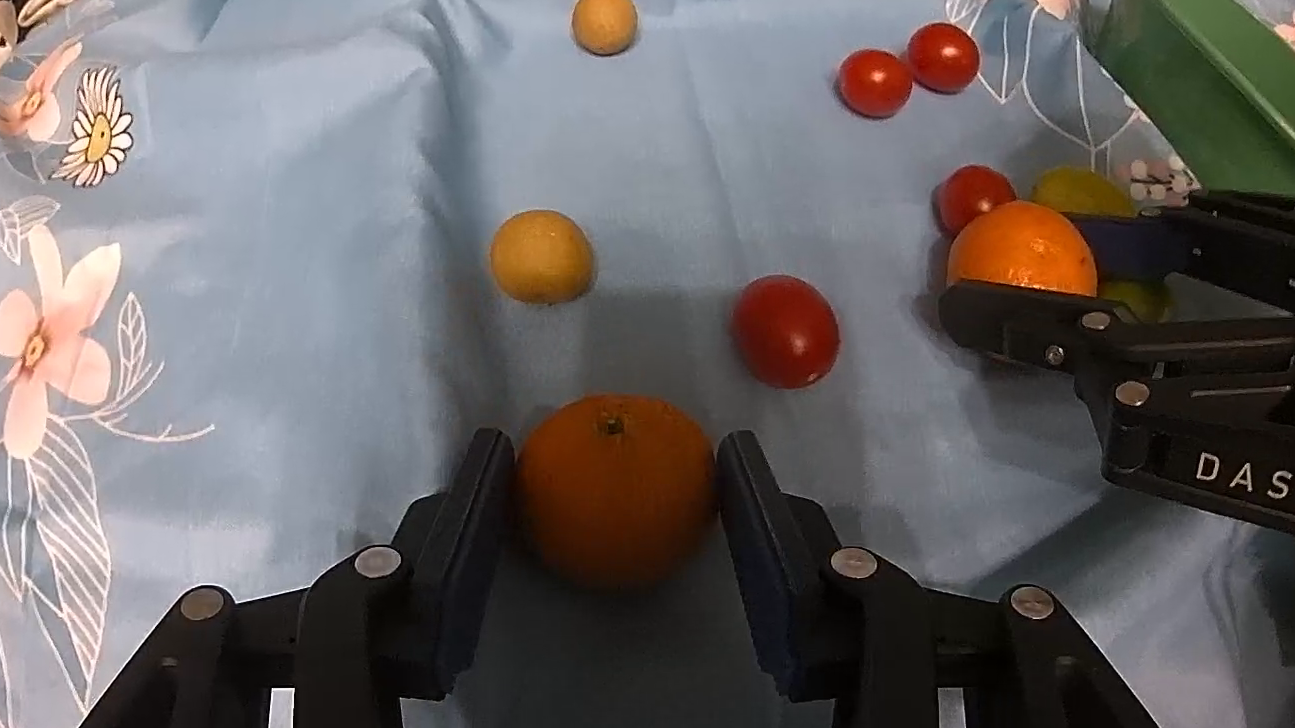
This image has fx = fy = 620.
the small orange at (614, 472) depth from viewpoint	107 mm
the small orange at (614, 472) real width	38 mm
the tan fruit at (542, 260) aperture needed	26 mm
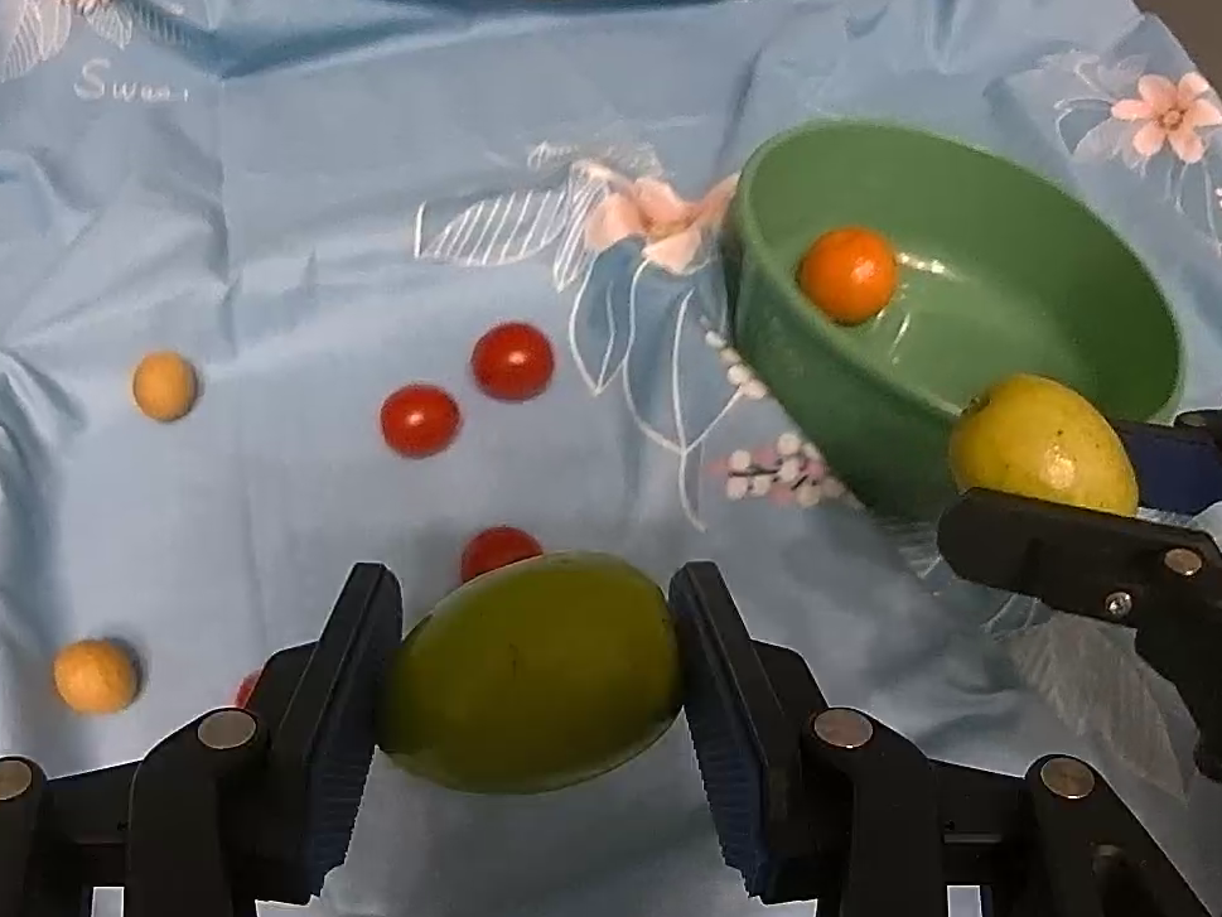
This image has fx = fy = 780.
the green bowl depth from viewpoint	350 mm
the cherry tomato at (515, 357) aperture needed	32 mm
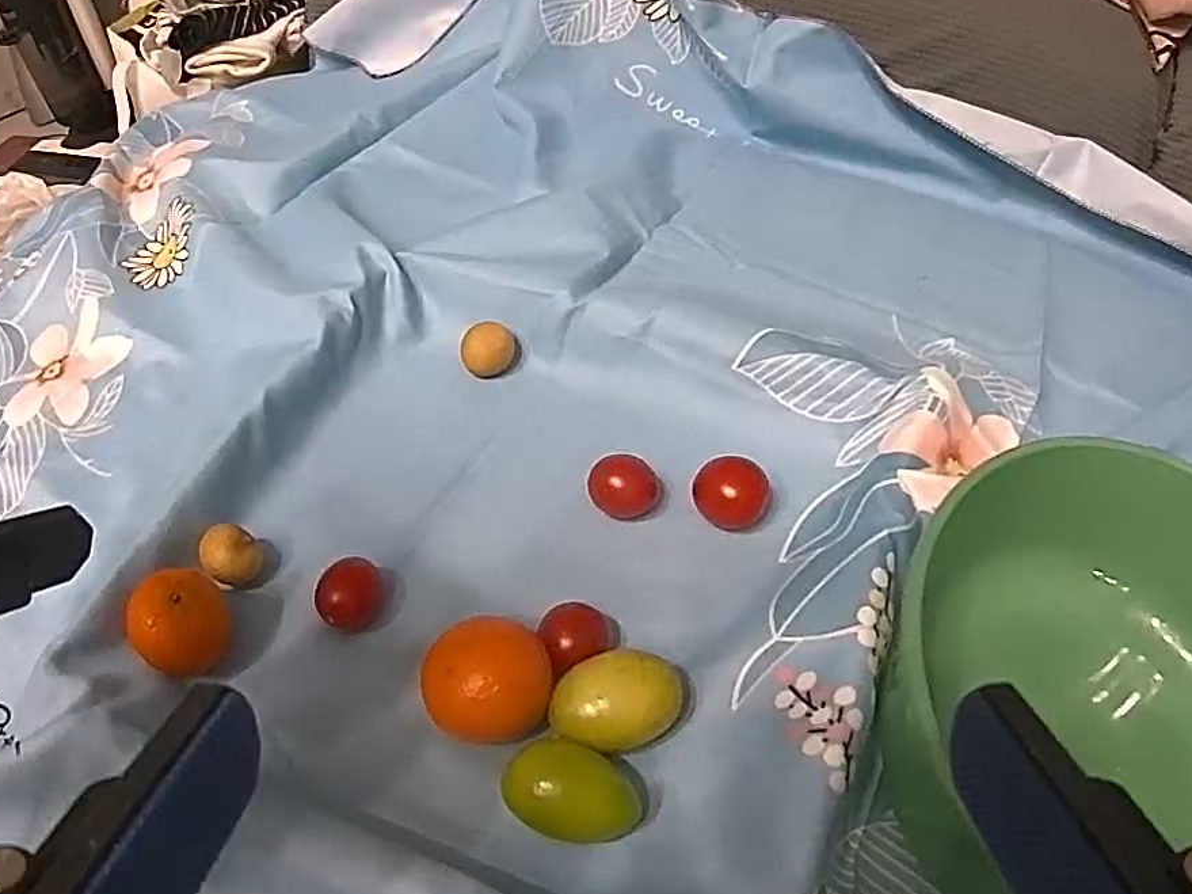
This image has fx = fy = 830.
the green bowl depth from viewpoint	317 mm
the larger orange at (486, 673) aperture needed	45 mm
